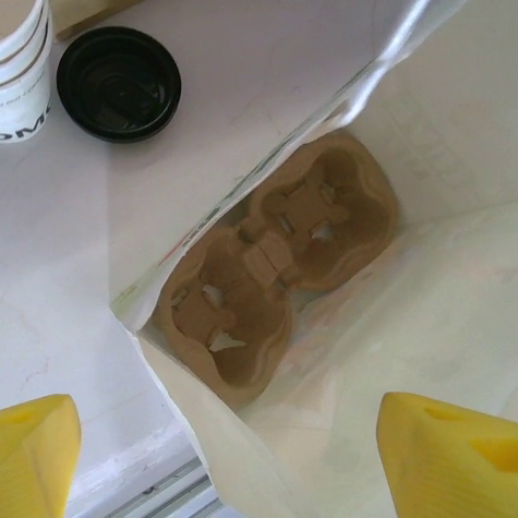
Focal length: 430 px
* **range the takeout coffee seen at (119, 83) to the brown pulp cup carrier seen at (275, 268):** 18.7 cm.
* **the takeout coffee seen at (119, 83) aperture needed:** 8.9 cm.
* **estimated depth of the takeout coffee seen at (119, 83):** 33.1 cm.
